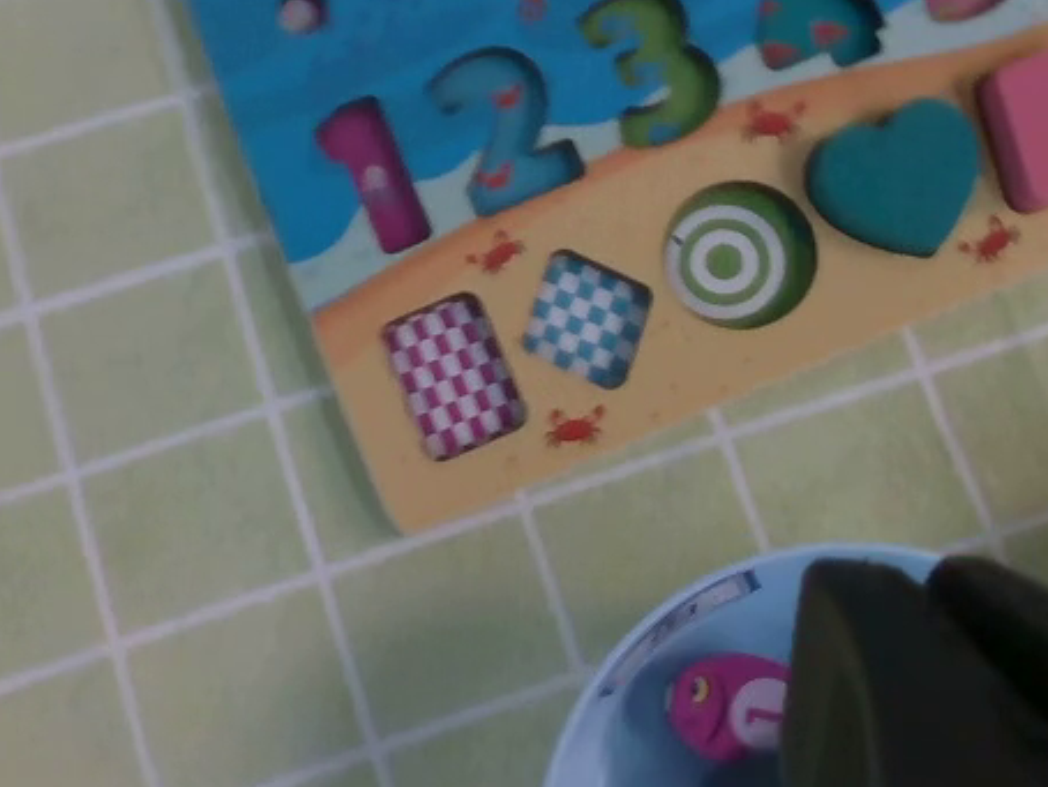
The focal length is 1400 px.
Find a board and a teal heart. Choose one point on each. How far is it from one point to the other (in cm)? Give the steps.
Board: pixel (633, 105), depth ≈ 33.8 cm
Teal heart: pixel (889, 181), depth ≈ 32.3 cm
Gap in the image plane ≈ 5.9 cm
Depth gap = 33.8 - 32.3 = 1.5 cm
Distance = √(gap in the image plane² + depth gap²) = √(5.9² + 1.5²) = 6.1 cm
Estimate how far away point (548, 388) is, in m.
0.323
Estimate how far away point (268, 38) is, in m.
0.346
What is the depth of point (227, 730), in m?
0.312
